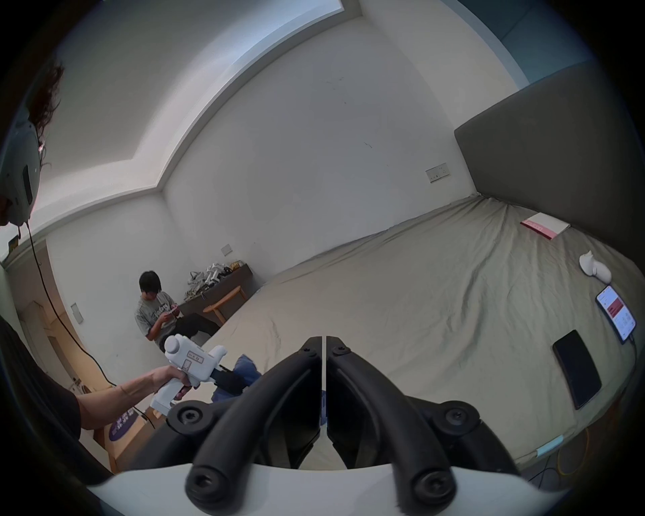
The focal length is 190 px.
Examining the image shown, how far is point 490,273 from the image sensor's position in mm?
433

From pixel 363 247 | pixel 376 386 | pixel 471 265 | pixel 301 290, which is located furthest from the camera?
pixel 363 247

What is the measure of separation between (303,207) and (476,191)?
4.671 feet

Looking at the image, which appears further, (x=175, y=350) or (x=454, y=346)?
(x=454, y=346)

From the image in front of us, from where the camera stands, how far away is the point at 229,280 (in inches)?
69.05

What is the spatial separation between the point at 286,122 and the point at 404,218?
125.2 centimetres

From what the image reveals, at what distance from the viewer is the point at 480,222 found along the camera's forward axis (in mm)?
715

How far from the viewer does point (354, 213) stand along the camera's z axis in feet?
4.818

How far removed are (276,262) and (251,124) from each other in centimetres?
137.0

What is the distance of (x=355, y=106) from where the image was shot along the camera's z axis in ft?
3.697

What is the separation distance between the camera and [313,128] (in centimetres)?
128.4

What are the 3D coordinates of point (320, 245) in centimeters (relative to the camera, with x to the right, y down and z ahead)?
(-1.9, -11.6, 166.2)

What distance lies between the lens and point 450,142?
1.023 meters

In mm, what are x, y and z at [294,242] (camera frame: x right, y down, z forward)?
(-263, -149, 1728)

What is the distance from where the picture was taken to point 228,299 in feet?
4.908

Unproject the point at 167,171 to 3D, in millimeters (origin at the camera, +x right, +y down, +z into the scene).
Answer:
(-2046, -1138, 1787)

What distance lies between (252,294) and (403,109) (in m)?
2.360

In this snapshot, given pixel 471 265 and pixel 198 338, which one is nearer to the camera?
pixel 471 265

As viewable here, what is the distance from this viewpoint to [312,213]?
1571mm

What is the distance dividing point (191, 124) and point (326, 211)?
178.4cm

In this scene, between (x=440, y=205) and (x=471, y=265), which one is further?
(x=440, y=205)

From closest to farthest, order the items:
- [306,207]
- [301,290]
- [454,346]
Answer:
[454,346] < [301,290] < [306,207]

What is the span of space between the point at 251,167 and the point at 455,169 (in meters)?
1.720
